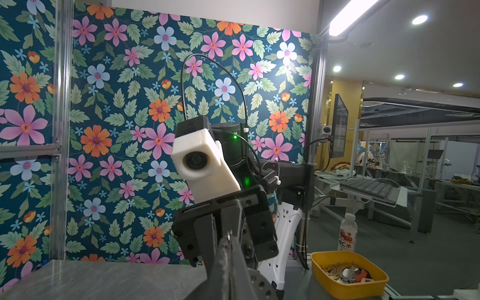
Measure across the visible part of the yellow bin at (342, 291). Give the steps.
Actual size ≈ 25.6 cm
Edge pixels: (314, 275), (387, 275)
Size in pixels = 387 - 314 = 73 px
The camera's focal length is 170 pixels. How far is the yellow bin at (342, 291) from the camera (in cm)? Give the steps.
Depth = focal length · actual size / size in pixels = 170 · 25.6 / 73 = 59.6 cm
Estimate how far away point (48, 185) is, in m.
0.639
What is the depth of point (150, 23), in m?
0.669
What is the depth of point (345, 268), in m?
0.686
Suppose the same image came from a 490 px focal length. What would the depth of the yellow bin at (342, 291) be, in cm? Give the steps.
Depth = focal length · actual size / size in pixels = 490 · 25.6 / 73 = 171.8 cm
